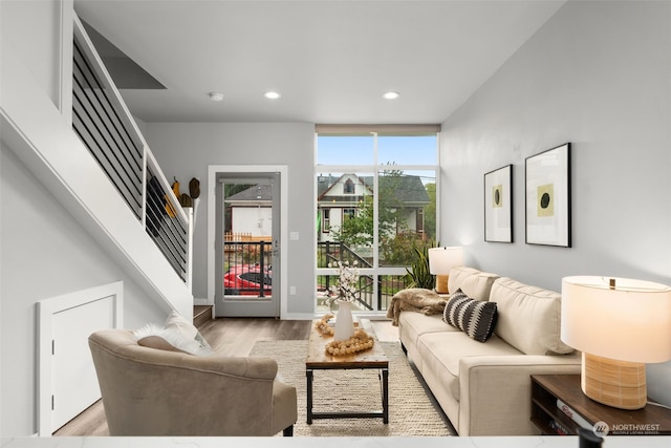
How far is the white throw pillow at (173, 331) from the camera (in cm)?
159.2
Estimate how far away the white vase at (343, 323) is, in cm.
251.4
